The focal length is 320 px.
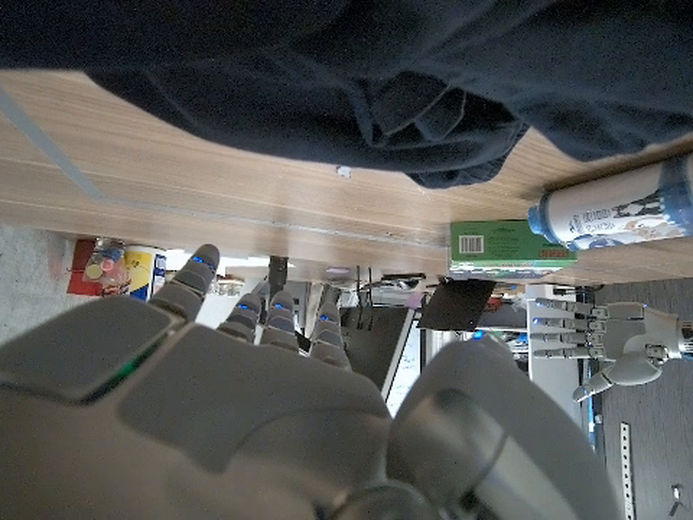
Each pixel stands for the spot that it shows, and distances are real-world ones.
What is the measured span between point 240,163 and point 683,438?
2480 mm

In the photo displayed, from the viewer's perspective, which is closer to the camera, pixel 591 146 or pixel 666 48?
pixel 666 48

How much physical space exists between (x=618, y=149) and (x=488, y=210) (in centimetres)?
31.4

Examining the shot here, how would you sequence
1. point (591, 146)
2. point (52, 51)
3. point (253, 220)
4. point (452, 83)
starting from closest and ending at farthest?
1. point (52, 51)
2. point (452, 83)
3. point (591, 146)
4. point (253, 220)

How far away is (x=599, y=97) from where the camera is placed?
8.0 cm

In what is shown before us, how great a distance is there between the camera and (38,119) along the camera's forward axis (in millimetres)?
255

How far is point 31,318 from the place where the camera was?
2.363 ft

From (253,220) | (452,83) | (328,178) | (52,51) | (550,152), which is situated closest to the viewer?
(52,51)

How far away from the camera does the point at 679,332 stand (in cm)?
40.7

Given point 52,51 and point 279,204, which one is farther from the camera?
point 279,204

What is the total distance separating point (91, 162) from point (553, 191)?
0.476 m

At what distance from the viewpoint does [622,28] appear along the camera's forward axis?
0.227 ft

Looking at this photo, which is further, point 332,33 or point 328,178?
point 328,178

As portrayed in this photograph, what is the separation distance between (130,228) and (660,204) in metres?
0.708

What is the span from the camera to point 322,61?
65 millimetres

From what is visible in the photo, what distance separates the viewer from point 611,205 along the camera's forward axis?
290 mm

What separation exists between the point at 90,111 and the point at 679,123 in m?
0.334

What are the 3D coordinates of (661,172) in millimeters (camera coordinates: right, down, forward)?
(257, -65, 266)

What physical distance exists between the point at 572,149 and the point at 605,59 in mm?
56

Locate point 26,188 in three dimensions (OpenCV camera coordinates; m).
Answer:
(-0.405, -0.083, 0.402)

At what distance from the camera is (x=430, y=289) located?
5.009 feet

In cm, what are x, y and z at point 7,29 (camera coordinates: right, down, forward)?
(-6.2, -3.9, 5.9)

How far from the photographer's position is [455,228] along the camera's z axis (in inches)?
18.30
